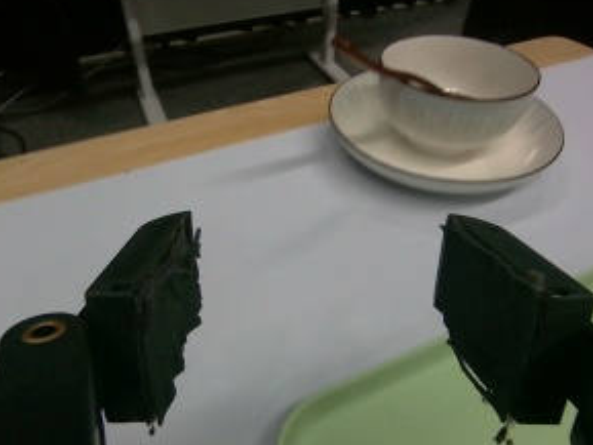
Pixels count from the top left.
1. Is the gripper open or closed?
The gripper is open.
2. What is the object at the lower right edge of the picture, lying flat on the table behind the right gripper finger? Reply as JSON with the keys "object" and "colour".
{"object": "flat item with a rounded corner, like a tray", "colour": "light green"}
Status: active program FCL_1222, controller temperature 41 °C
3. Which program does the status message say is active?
FCL_1222
4. Would the white bowl @ (458, 78) be more than 53 cm from the camera in this shot?
Nope.
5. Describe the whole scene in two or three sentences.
A table with a wooden edge is covered by a pale surface, with some crockery and a utensil toward the back and part of a green item at the bottom right. Two dark, worn gripper fingers reach in from the left and right. Behind the table is a dim floor with light-coloured furniture legs and some cables.
